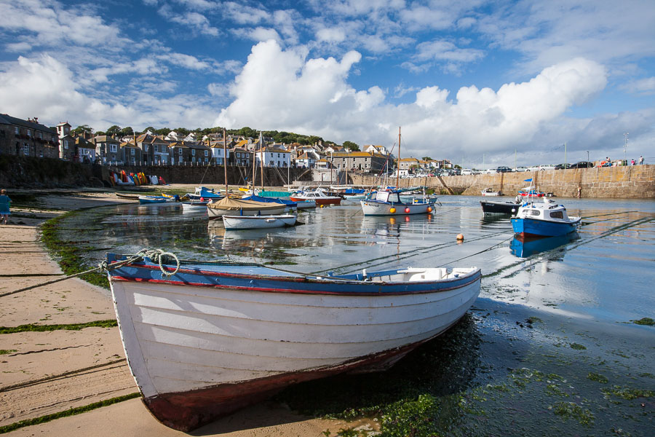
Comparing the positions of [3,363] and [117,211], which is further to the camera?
[117,211]

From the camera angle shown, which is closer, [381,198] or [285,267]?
[285,267]

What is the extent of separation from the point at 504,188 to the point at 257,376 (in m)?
82.5

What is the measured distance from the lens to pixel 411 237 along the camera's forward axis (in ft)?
69.7

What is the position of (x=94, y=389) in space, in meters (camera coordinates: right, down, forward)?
(-3.06, 2.24, 4.71)

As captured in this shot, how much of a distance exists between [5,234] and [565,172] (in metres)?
76.9

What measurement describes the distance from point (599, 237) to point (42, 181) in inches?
2229

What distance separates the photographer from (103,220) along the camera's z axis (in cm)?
2659

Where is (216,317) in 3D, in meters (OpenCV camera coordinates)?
(-1.36, 1.21, 4.38)

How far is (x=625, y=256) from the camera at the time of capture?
15.5 m

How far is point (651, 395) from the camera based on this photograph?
521cm

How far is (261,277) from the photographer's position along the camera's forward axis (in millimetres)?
4344

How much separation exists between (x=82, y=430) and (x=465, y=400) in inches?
193

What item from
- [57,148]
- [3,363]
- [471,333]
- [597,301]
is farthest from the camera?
[57,148]

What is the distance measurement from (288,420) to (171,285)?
2332mm

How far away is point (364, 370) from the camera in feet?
18.3

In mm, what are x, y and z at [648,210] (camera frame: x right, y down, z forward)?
(33594, -801, 37531)

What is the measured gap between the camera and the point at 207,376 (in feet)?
14.9

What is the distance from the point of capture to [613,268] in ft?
43.1

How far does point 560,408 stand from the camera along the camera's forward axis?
16.3 feet

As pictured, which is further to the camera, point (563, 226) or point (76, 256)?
point (563, 226)

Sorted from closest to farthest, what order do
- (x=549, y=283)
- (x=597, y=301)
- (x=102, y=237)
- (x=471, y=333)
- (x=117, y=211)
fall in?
(x=471, y=333) < (x=597, y=301) < (x=549, y=283) < (x=102, y=237) < (x=117, y=211)

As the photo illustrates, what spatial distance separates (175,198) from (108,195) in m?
8.48
